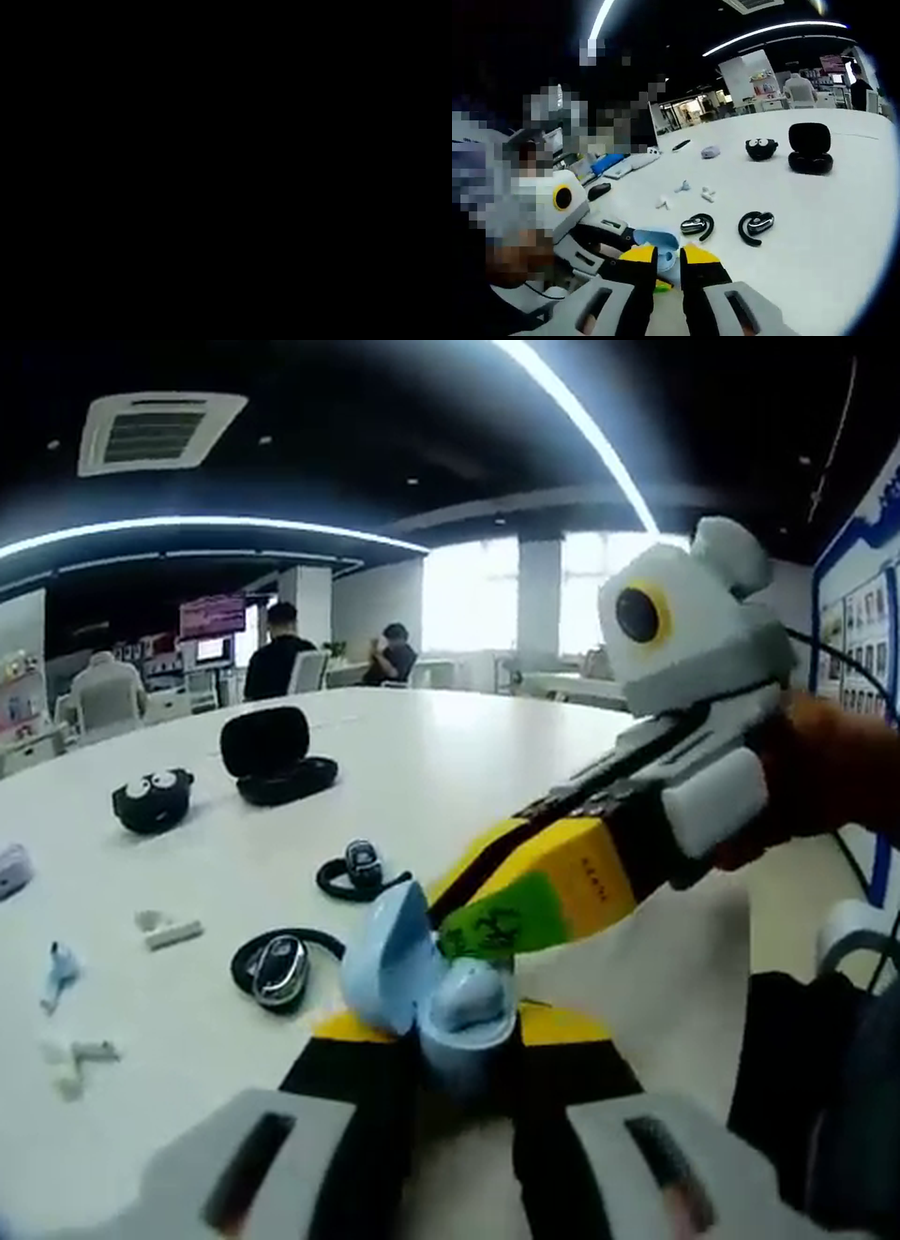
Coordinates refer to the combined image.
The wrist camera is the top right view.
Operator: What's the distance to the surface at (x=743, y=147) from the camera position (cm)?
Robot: 36.4 centimetres.
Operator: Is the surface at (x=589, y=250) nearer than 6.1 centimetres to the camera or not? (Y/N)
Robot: N
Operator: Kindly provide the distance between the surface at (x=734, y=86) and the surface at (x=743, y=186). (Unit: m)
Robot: Straight line: 4.914 metres.
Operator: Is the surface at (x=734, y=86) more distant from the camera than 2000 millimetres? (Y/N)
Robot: Y
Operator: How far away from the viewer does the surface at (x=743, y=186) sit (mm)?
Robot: Maybe 215 millimetres.
